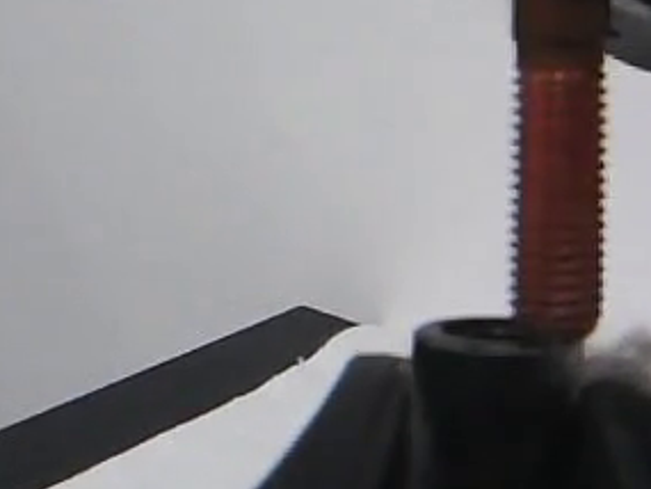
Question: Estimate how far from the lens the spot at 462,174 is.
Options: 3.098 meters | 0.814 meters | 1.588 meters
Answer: 0.814 meters

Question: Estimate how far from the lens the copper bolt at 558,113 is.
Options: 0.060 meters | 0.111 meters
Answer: 0.111 meters

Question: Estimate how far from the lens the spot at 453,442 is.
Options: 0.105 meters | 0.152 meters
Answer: 0.105 meters

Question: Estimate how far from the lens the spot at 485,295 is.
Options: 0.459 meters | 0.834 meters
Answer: 0.834 meters

